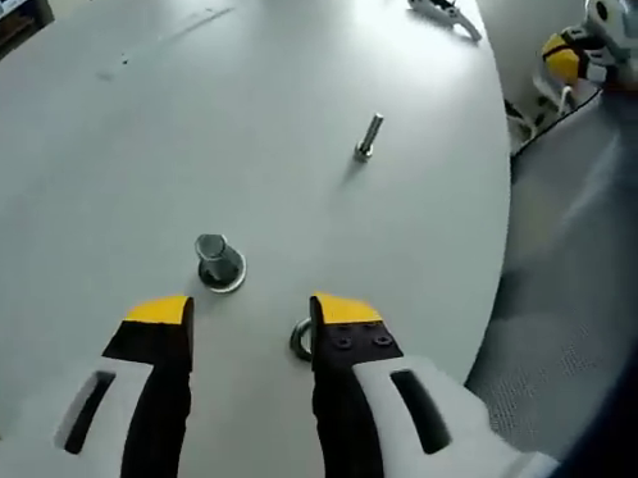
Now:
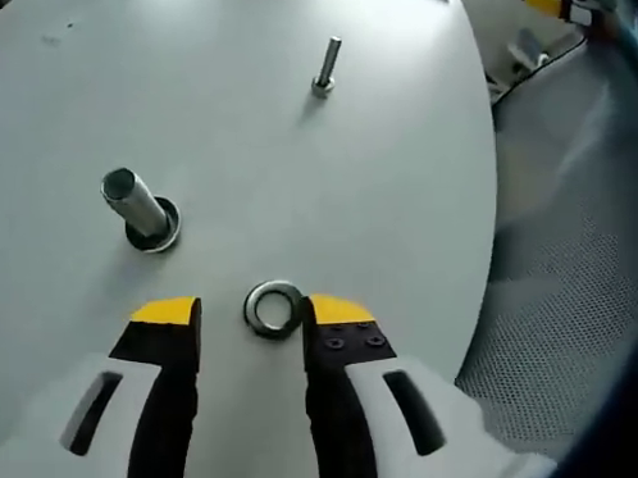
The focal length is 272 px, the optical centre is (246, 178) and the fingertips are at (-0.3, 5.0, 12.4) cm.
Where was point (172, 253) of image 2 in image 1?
[236, 293]
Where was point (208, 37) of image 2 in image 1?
[257, 89]
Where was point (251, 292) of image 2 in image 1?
[297, 325]
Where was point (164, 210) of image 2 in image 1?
[234, 261]
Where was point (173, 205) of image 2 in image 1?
[239, 255]
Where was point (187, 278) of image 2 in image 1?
[246, 315]
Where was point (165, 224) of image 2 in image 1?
[234, 271]
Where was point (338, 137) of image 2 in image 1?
[374, 197]
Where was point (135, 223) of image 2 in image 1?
[211, 270]
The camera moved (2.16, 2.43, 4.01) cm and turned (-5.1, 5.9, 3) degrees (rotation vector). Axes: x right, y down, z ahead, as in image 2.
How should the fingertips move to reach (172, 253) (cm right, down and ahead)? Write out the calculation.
Same point in image 1: (236, 293)
Lens distortion: too large to triangulate
Depth ≈ 16.2 cm
Right of the camera ≈ -4.7 cm
Down from the camera ≈ 4.7 cm
Offset = (right, down, depth) - fingertips = (-4.7, 4.7, 16.2) - (-0.3, 5.0, 12.4) = (-4.4, -0.3, 3.8) cm
Would closing now pinch that exact spot? no
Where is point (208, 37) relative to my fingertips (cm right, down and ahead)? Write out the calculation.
Same point in image 1: (257, 89)
Lens distortion: too large to triangulate
Depth ≈ 26.7 cm
Right of the camera ≈ -4.2 cm
Down from the camera ≈ -15.4 cm
Offset = (right, down, depth) - fingertips = (-4.2, -15.4, 26.7) - (-0.3, 5.0, 12.4) = (-3.9, -20.4, 14.3) cm
Would closing now pinch that exact spot? no
